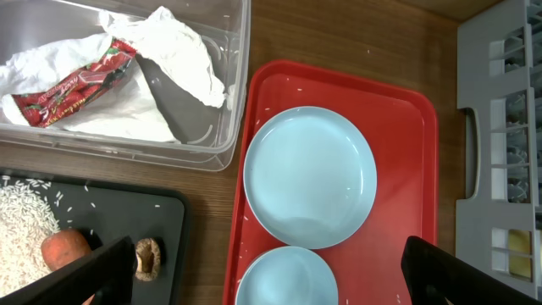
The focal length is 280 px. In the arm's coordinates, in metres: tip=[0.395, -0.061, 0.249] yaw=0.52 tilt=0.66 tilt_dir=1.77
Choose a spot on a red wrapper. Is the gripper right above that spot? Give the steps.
Red wrapper: at (46, 106)
Going straight down, the gripper lands at: (221, 212)
Error right in the image: about -0.184 m
Error up in the image: about 0.109 m
Image right, in the arm's axes = (cos(yaw), sin(yaw)) = (cos(0.52), sin(0.52)) = (0.868, 0.497)
Image up, in the arm's axes = (-sin(yaw), cos(yaw)) = (-0.497, 0.868)
Move = error right * image right + error up * image up = -0.184 * (0.868, 0.497) + 0.109 * (-0.497, 0.868) = (-0.214, 0.003) m
New position = tip + move = (0.395, -0.061) + (-0.214, 0.003) = (0.181, -0.058) m
Distance to move = sqrt((-0.214)^2 + 0.003^2) = 0.214 m
Lined up (within 0.02 m)? 0.214 >= 0.02, so no
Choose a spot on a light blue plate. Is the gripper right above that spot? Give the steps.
Light blue plate: at (309, 173)
Going straight down, the gripper lands at: (221, 212)
Error right in the image: about 0.116 m
Error up in the image: about 0.053 m
Image right, in the arm's axes = (cos(yaw), sin(yaw)) = (cos(0.52), sin(0.52)) = (0.868, 0.497)
Image up, in the arm's axes = (-sin(yaw), cos(yaw)) = (-0.497, 0.868)
Move = error right * image right + error up * image up = 0.116 * (0.868, 0.497) + 0.053 * (-0.497, 0.868) = (0.074, 0.104) m
New position = tip + move = (0.395, -0.061) + (0.074, 0.104) = (0.469, 0.043) m
Distance to move = sqrt(0.074^2 + 0.104^2) = 0.128 m
Lined up (within 0.02 m)? 0.128 >= 0.02, so no
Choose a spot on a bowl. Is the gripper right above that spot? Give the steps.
Bowl: at (289, 278)
Going straight down, the gripper lands at: (221, 212)
Error right in the image: about 0.087 m
Error up in the image: about -0.080 m
Image right, in the arm's axes = (cos(yaw), sin(yaw)) = (cos(0.52), sin(0.52)) = (0.868, 0.497)
Image up, in the arm's axes = (-sin(yaw), cos(yaw)) = (-0.497, 0.868)
Move = error right * image right + error up * image up = 0.087 * (0.868, 0.497) + (-0.080) * (-0.497, 0.868) = (0.115, -0.026) m
New position = tip + move = (0.395, -0.061) + (0.115, -0.026) = (0.510, -0.087) m
Distance to move = sqrt(0.115^2 + (-0.026)^2) = 0.118 m
Lined up (within 0.02 m)? 0.118 >= 0.02, so no
